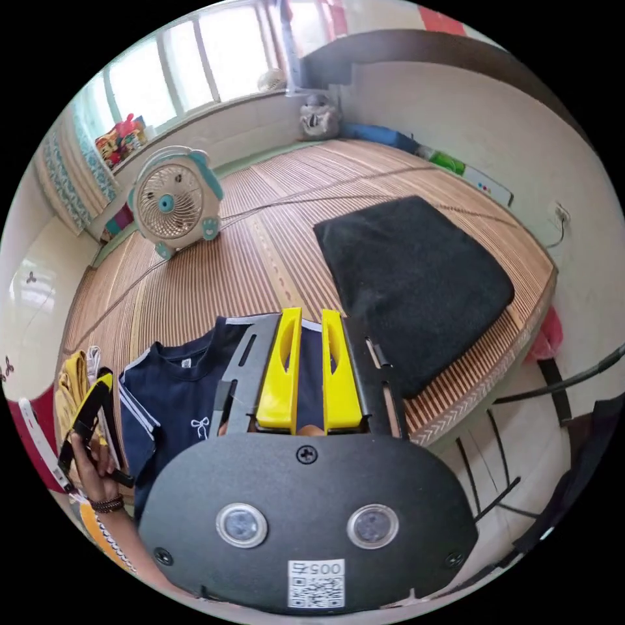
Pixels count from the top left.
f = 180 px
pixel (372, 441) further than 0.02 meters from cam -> Yep
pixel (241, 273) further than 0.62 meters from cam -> Nope
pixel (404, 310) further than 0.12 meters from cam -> Yep
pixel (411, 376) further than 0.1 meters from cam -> Yep
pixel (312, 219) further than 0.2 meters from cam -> Yep
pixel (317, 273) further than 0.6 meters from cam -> Nope
